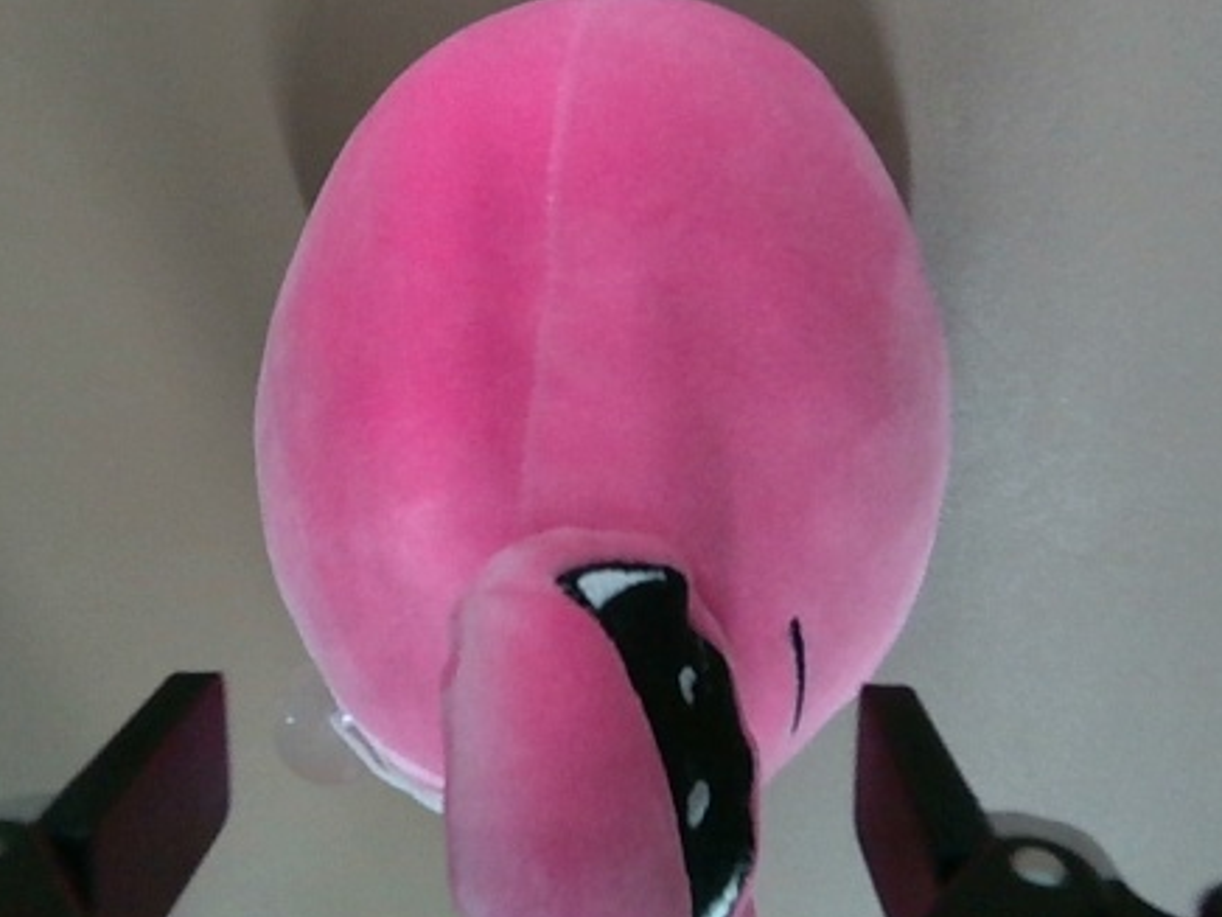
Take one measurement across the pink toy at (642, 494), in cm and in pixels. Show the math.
Physical span ≈ 12.4 cm
Edge pixels: (262, 494), (940, 494)
Apparent span = 940 − 262 = 678 px
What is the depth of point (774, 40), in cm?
20.5
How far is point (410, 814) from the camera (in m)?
0.430
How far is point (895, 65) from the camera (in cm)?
24.0
